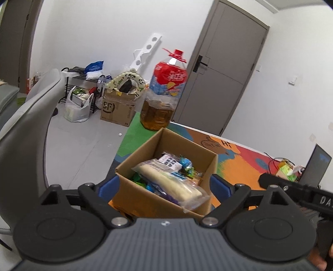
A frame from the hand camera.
I need to know which of the spot at pixel (174,144) and the large oil bottle at (164,93) is farther from the camera. Tell me briefly. -> It's the large oil bottle at (164,93).
I need to know which of the spot at pixel (61,134) and the spot at pixel (230,155) is farther from the camera. Tell me briefly. -> It's the spot at pixel (61,134).
I need to know which of the spot at pixel (176,85) and the spot at pixel (90,187) is farther from the camera. Tell me briefly. -> It's the spot at pixel (176,85).
I need to know which of the spot at pixel (282,156) and the spot at pixel (203,84) is farther from the camera. Tell me briefly. -> It's the spot at pixel (203,84).
Please estimate how far the large oil bottle at (164,93) lies from the spot at pixel (203,84). No need to be exact. Tell me briefly. -> That's roughly 160 centimetres.
What's the length of the vector from the spot at pixel (282,156) to the spot at pixel (61,134)? No need to be exact. Tell me briefly. -> Best guess: 215 centimetres.
